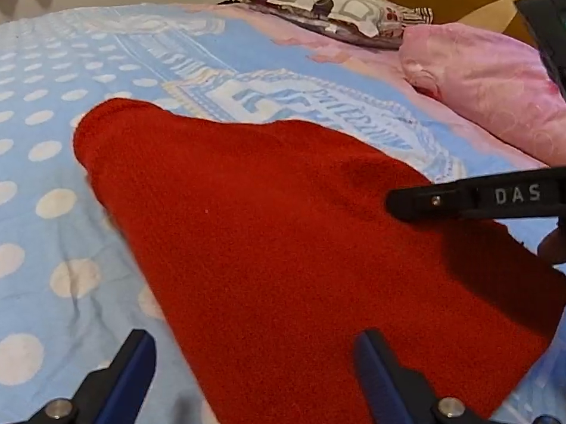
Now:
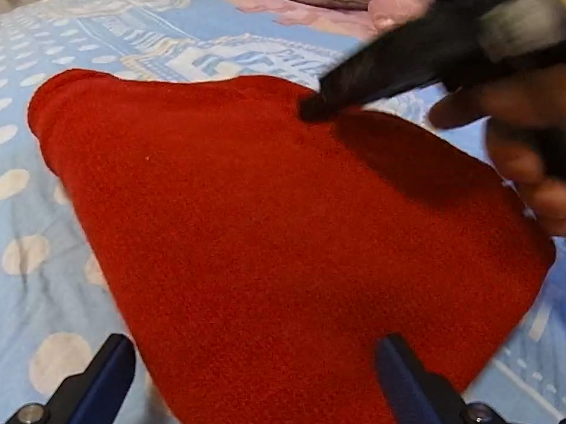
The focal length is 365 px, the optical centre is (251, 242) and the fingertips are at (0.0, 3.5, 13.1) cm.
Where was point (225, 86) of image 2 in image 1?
[268, 130]
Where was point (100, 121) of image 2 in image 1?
[152, 156]
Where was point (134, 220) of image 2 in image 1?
[185, 256]
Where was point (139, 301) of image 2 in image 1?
[192, 334]
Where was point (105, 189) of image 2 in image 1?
[156, 224]
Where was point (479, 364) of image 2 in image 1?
[492, 406]
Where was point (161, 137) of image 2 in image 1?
[210, 179]
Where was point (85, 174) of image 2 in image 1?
[136, 207]
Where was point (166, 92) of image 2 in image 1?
[212, 131]
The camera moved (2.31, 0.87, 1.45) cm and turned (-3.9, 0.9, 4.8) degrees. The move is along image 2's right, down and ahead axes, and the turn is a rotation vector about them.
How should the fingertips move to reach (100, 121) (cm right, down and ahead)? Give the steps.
Same point in image 1: (152, 156)
Lens distortion: too large to triangulate
Estimated depth ≈ 17.8 cm
Right of the camera ≈ -8.2 cm
Down from the camera ≈ -6.5 cm
Offset = (right, down, depth) − fingertips = (-8.2, -6.5, 17.8) − (0.0, 3.5, 13.1) = (-8.2, -10.0, 4.7) cm
Is that point where the fingertips would close? no
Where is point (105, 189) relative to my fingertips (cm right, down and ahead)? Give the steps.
Same point in image 1: (156, 224)
Lens distortion: too large to triangulate
Estimated depth ≈ 15.4 cm
Right of the camera ≈ -6.6 cm
Down from the camera ≈ -2.4 cm
Offset = (right, down, depth) − fingertips = (-6.6, -2.4, 15.4) − (0.0, 3.5, 13.1) = (-6.6, -5.9, 2.3) cm
Is that point where the fingertips would close? no
